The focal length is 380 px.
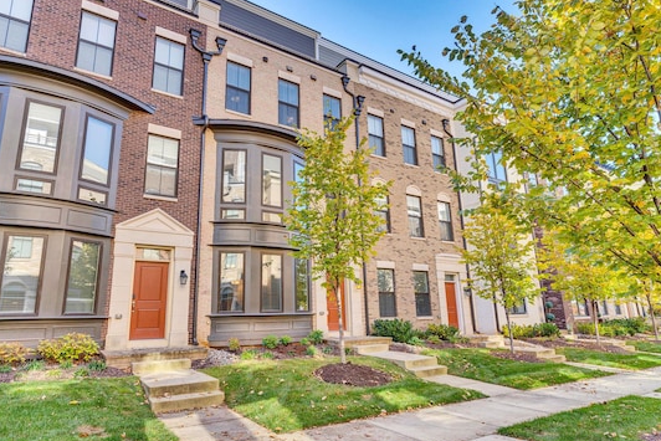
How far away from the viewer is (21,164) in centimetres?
856

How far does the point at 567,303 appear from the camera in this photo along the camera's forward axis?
19.9 m

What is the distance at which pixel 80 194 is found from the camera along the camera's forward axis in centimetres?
926

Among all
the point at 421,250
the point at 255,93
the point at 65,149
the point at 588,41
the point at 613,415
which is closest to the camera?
the point at 588,41

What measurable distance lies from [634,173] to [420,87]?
1570cm

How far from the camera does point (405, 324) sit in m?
13.9

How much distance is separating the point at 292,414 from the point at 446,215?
14260mm

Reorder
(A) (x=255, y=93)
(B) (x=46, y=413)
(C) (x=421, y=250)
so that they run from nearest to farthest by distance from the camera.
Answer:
(B) (x=46, y=413) → (A) (x=255, y=93) → (C) (x=421, y=250)

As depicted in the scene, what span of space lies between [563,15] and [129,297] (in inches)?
420

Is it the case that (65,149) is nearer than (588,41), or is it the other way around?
(588,41)

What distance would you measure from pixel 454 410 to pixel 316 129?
415 inches

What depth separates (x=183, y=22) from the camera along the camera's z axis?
12.4 metres

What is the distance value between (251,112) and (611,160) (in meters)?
10.5

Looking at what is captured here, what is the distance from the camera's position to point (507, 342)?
15.6 m

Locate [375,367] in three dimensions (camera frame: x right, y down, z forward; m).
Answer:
(1.07, 3.55, 9.28)

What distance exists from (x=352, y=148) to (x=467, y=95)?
9619 mm

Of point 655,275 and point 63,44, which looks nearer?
point 655,275

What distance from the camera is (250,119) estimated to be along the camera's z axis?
12.8m

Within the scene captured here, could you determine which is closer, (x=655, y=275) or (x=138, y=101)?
(x=655, y=275)

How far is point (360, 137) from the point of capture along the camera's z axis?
51.7ft

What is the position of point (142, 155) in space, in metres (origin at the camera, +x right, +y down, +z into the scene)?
(-5.45, -1.87, 10.72)

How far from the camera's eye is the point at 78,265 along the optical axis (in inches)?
358

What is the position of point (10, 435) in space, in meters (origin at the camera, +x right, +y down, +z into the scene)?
(-4.03, 2.70, 4.53)
